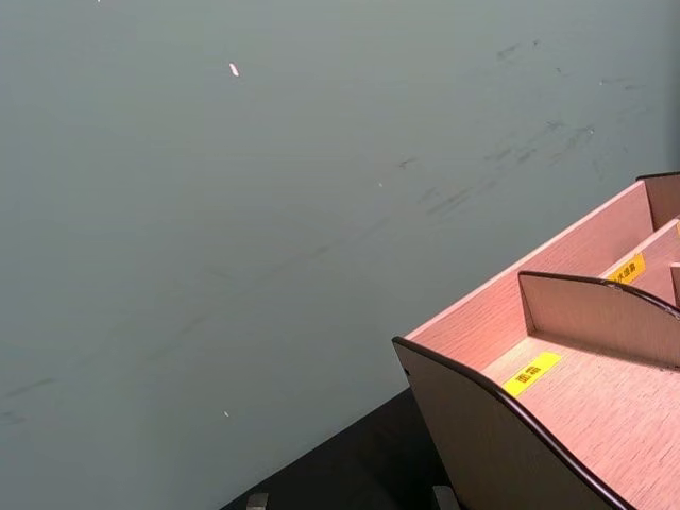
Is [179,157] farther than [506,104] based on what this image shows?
No

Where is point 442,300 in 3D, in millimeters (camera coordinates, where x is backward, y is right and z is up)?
(-460, 111, -57)

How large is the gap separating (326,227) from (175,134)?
0.155 m

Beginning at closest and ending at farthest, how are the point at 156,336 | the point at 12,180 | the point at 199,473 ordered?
the point at 12,180 → the point at 156,336 → the point at 199,473

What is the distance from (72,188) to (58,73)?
86mm

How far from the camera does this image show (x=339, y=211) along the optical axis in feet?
1.324

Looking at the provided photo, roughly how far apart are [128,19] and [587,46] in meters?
0.448

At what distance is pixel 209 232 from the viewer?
371mm

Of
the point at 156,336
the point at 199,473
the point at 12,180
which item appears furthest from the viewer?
the point at 199,473

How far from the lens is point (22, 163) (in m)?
0.318

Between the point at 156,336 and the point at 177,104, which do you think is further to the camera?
the point at 156,336

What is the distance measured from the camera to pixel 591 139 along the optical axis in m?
0.474

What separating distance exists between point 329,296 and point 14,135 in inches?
11.46

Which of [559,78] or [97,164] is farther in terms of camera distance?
[559,78]

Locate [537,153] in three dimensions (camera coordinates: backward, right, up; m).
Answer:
(-0.456, 0.214, 0.104)

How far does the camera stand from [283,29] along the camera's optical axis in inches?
13.88

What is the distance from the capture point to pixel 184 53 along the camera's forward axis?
0.335 m

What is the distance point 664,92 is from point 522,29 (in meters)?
0.216

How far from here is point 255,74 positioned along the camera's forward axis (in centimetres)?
35.4

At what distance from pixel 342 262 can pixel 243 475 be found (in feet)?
0.805

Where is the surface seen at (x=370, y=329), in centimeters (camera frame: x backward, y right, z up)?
(-44.1, 3.0, -8.6)

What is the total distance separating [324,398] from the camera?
44.3 cm

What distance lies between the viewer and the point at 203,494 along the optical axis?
0.424 meters
